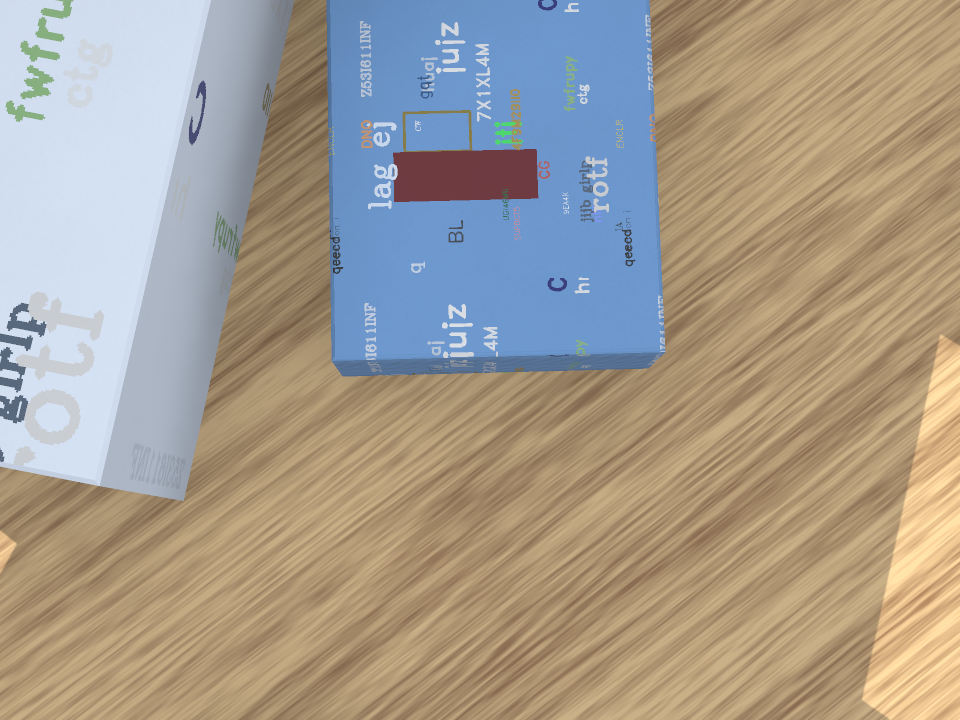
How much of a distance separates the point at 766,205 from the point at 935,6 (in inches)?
2.35

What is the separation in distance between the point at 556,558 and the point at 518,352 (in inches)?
1.93

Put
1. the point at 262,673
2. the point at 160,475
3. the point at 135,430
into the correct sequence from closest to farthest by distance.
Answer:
the point at 135,430, the point at 160,475, the point at 262,673

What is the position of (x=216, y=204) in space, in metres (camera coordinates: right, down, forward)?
(-0.051, -0.030, 0.278)

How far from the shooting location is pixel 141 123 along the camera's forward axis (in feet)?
0.79

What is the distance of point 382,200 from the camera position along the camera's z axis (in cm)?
28.4

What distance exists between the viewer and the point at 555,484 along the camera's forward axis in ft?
1.00

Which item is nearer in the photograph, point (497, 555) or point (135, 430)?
point (135, 430)

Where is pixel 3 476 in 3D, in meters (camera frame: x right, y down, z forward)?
(-0.101, 0.025, 0.303)

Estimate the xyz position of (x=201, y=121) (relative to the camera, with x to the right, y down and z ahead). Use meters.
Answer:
(-0.049, -0.042, 0.253)

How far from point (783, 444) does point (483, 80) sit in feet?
0.33

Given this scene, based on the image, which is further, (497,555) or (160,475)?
(497,555)

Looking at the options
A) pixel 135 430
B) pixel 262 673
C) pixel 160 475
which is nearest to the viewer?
pixel 135 430

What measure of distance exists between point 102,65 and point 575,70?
3.75 inches

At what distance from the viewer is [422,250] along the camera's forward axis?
282mm

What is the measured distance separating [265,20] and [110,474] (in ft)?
0.34

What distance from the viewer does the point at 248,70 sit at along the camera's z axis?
283 mm

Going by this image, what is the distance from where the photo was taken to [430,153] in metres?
0.28

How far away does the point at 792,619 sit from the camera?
0.986 feet

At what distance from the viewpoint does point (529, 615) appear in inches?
11.81

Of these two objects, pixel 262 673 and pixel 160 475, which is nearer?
pixel 160 475

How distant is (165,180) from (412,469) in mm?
92

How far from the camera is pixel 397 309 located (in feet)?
0.92
